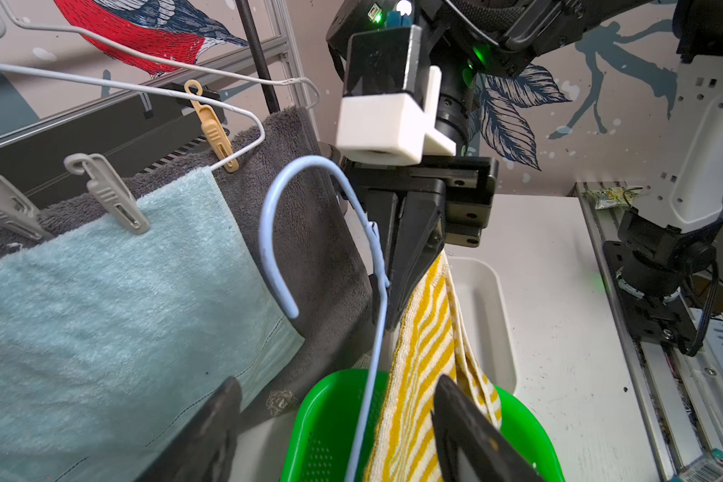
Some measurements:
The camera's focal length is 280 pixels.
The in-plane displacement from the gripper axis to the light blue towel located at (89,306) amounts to 0.19 meters to the left and 0.06 meters down.
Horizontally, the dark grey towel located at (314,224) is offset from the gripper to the left.
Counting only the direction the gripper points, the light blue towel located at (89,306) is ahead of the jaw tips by 0.10 meters.
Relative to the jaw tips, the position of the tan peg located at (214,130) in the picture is higher.
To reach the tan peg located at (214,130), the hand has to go left.
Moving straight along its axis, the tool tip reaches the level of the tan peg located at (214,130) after 0.18 meters.
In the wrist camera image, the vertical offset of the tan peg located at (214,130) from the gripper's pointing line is 0.05 meters up.
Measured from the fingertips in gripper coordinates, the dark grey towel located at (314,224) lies 0.02 meters to the left, 0.06 meters down and 0.23 meters forward.
